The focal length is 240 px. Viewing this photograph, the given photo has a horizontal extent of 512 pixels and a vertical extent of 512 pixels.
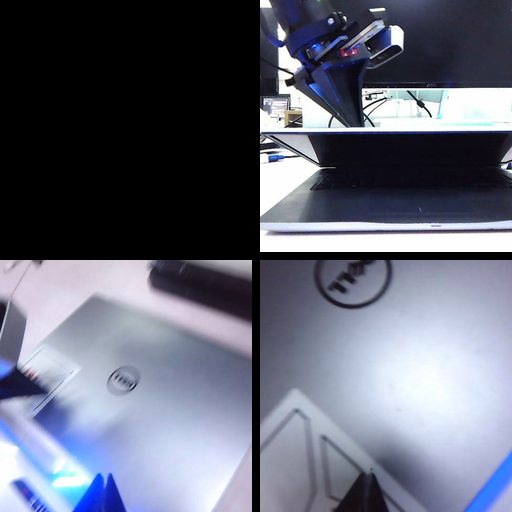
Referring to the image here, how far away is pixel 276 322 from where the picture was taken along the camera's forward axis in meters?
0.149

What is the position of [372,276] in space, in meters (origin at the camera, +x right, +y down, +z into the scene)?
(-0.009, -0.068, 0.149)

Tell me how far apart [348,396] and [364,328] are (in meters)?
0.043

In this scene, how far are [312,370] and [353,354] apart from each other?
0.028 m

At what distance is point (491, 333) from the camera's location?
145 mm

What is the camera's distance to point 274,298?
0.149m

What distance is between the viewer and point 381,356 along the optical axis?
0.478 feet

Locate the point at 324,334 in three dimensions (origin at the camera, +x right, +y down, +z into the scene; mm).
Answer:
(-38, -32, 148)

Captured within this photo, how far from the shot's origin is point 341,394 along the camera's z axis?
5.77 inches

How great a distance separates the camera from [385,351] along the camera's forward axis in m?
0.146

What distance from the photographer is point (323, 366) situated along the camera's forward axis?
0.485 feet

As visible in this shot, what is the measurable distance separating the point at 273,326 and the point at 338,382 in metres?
0.053

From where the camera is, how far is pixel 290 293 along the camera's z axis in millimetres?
150

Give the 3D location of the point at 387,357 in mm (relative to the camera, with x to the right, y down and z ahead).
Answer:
(1, -18, 146)

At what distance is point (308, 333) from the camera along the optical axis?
0.489ft

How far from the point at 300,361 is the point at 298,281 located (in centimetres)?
5.0

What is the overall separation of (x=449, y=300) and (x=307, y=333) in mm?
90
